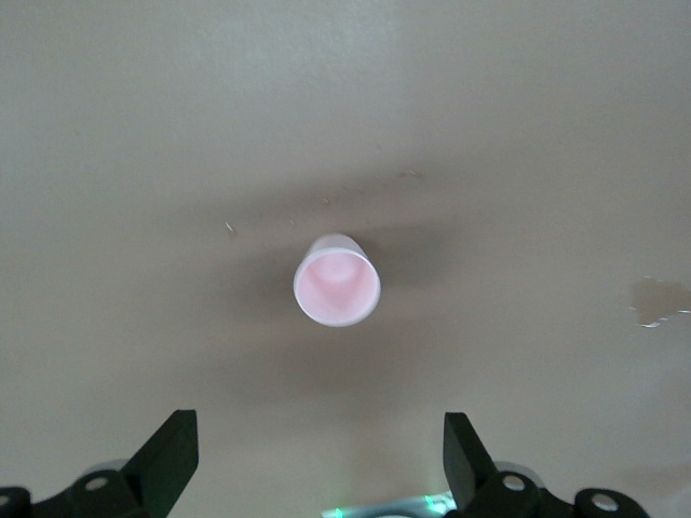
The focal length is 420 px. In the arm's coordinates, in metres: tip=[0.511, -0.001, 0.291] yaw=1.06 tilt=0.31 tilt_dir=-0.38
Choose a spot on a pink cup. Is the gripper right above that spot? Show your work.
Pink cup: at (337, 286)
Spot straight below the gripper: (325, 214)
Error right in the image: about 0.009 m
Error up in the image: about -0.076 m
Image right, in the arm's axes = (cos(yaw), sin(yaw)) = (cos(1.06), sin(1.06)) = (0.489, 0.872)
Image up, in the arm's axes = (-sin(yaw), cos(yaw)) = (-0.872, 0.489)
Move = error right * image right + error up * image up = 0.009 * (0.489, 0.872) + (-0.076) * (-0.872, 0.489) = (0.071, -0.029) m
Target = tip + move = (0.511, -0.001) + (0.071, -0.029) = (0.582, -0.030) m
Length of the move = sqrt(0.071^2 + (-0.029)^2) = 0.077 m
Lined up (within 0.02 m)? 0.077 >= 0.02, so no
